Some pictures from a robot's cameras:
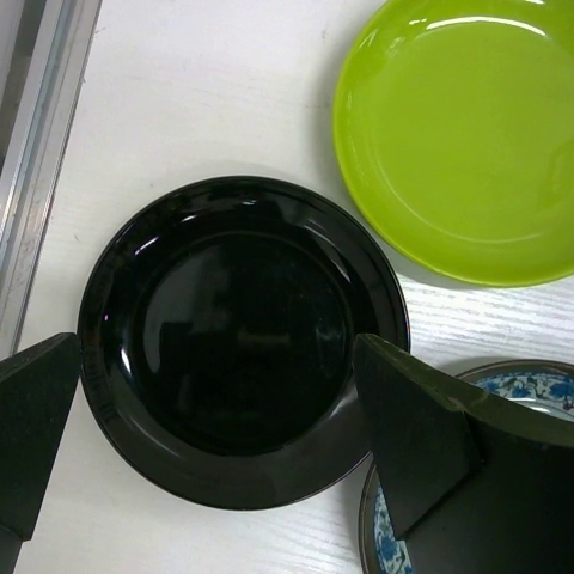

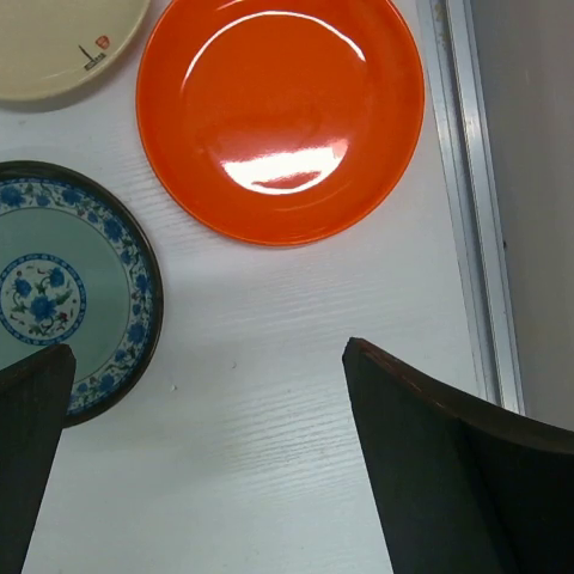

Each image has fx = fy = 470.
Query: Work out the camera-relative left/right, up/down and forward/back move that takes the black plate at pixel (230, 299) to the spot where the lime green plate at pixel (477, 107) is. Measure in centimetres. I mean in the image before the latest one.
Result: 11.8 cm right, then 9.1 cm up, then 0.0 cm forward
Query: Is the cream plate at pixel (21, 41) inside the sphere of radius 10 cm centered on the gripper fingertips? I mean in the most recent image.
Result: No
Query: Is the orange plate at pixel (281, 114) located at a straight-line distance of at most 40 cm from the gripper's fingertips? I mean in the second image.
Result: Yes
